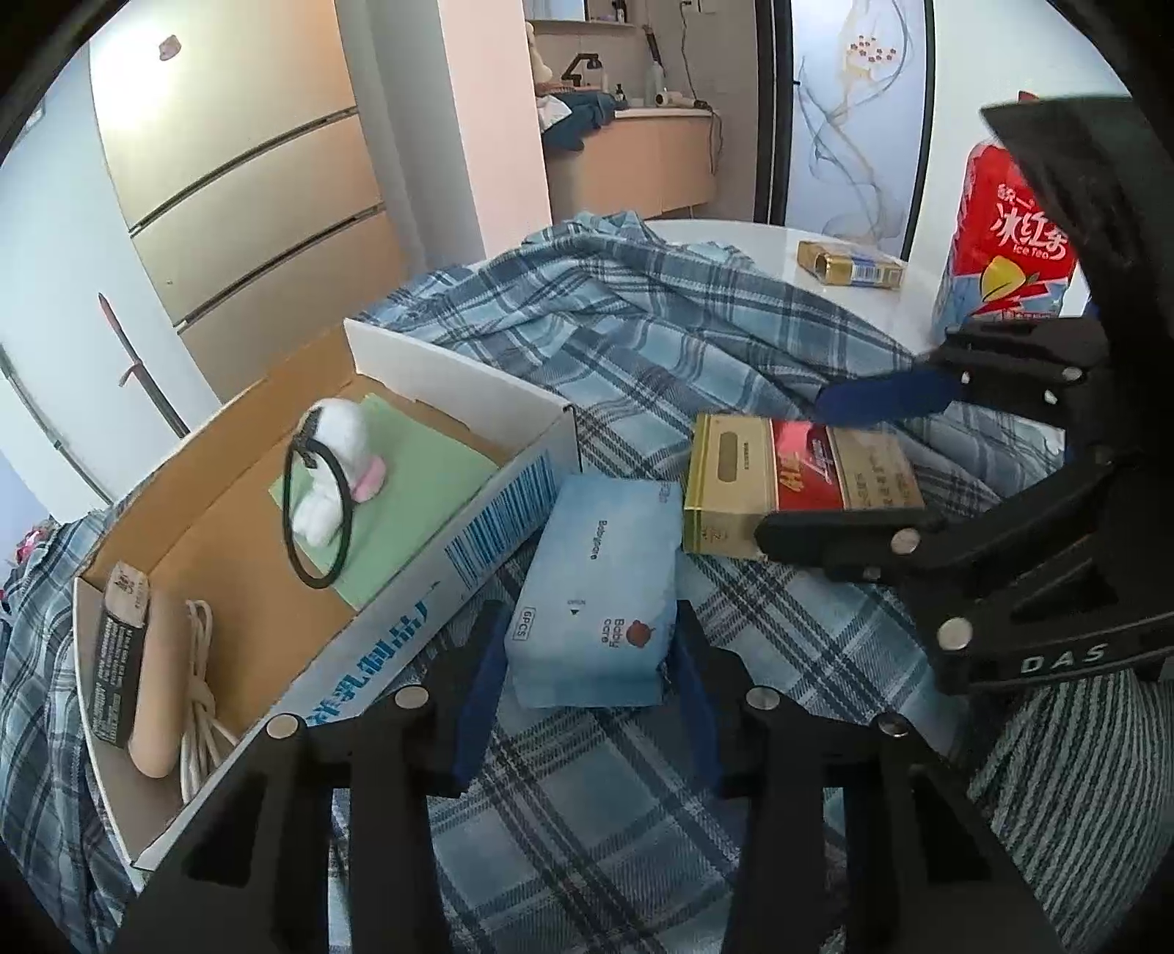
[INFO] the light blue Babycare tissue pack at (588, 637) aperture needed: 4 centimeters.
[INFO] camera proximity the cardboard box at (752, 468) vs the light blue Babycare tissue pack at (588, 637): The light blue Babycare tissue pack.
